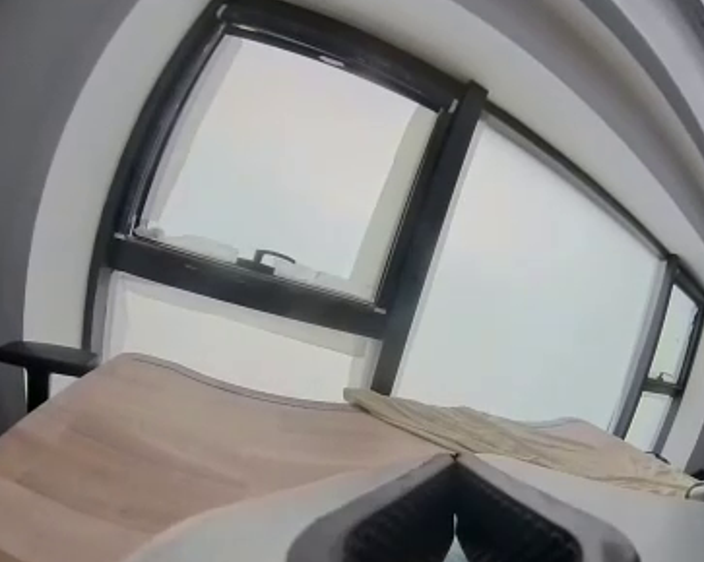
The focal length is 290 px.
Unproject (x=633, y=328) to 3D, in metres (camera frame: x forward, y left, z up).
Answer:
(1.237, -1.700, -0.266)

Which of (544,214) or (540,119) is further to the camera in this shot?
(544,214)

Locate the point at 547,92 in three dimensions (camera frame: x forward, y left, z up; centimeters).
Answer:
(74.2, -59.0, 65.8)

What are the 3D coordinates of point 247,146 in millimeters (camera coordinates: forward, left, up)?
(927, 343, 420)

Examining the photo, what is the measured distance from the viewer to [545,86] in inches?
28.53

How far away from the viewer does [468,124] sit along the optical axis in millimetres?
908

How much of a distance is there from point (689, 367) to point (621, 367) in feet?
3.656

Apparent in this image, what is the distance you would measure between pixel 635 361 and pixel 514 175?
148.7 centimetres

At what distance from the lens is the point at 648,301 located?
4.080ft

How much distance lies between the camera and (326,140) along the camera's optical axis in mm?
953

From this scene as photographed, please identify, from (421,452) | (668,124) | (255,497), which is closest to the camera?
(255,497)

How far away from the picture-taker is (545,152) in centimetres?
99.6

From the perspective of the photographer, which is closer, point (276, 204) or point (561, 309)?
point (276, 204)

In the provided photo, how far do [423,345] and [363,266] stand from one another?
36.6cm

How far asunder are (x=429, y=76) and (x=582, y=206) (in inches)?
36.76

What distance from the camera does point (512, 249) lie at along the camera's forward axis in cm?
106.8

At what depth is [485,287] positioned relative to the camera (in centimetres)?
106.1

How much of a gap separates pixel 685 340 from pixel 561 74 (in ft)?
8.141

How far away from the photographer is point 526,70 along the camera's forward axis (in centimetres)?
71.3

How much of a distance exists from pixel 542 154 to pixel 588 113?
303mm

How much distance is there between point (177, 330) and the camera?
906 mm

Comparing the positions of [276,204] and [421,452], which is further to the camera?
[276,204]

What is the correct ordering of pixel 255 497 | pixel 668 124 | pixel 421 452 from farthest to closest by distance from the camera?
pixel 668 124 → pixel 421 452 → pixel 255 497
